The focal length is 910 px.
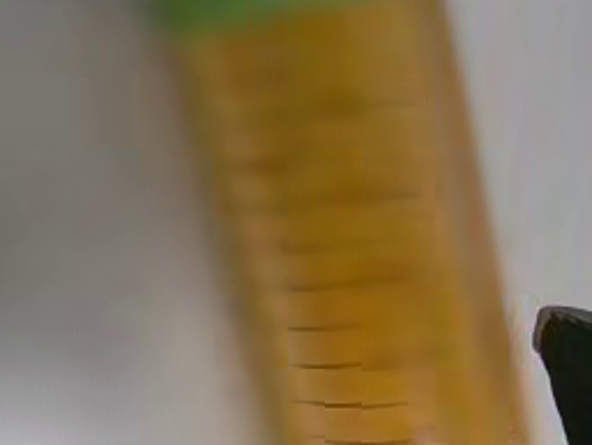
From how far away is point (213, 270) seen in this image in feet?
0.403

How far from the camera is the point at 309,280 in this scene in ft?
0.378

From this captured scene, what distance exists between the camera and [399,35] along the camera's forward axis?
10.7 centimetres

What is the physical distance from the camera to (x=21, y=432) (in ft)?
0.378

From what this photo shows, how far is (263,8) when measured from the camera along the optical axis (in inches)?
4.01

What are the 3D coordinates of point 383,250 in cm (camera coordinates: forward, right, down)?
(11.3, 1.0, 0.3)

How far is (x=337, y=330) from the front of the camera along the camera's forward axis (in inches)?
4.58

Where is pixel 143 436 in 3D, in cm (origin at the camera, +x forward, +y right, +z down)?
(12.3, -2.1, 2.9)

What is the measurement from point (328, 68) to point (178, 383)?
0.156ft

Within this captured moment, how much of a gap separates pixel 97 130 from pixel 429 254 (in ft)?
0.144

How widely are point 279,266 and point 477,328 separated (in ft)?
0.087

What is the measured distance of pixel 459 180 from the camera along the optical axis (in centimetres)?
12.0

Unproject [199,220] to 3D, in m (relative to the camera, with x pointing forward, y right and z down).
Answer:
(0.121, -0.013, 0.000)

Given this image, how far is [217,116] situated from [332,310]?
0.028m

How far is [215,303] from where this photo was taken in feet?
0.406

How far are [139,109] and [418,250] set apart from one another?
3.9cm

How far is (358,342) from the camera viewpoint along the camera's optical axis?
0.116 meters

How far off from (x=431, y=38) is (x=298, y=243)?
29mm
